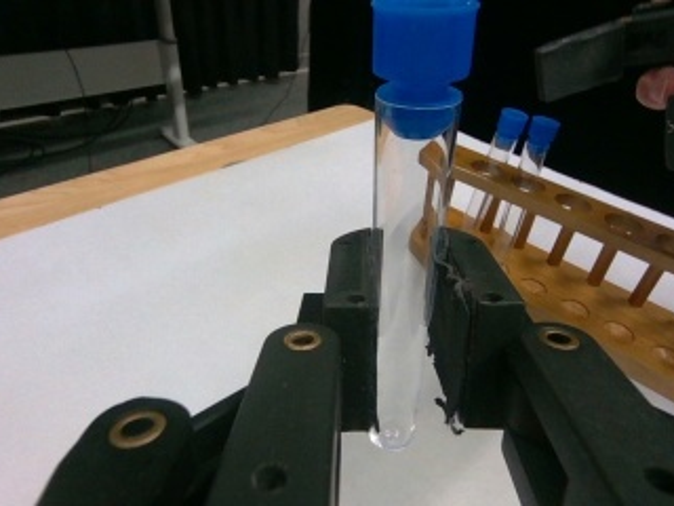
Ranking the spot at (523, 235) and the spot at (378, 249) by depth, the farther comes out as the spot at (523, 235).
In this image, the spot at (32, 167) is behind the spot at (194, 454) by roughly 156.6 cm.
The spot at (51, 412) and the spot at (211, 327) differ in depth, and the closer of them is the spot at (51, 412).
In the real scene, the spot at (32, 167) and the spot at (51, 412) are separated by 170.2 cm, point to point.
The camera is separated from the spot at (11, 163) by 164.3 cm.
The Euclidean distance from the spot at (211, 327) to the spot at (194, 454) measures 23.4 cm.
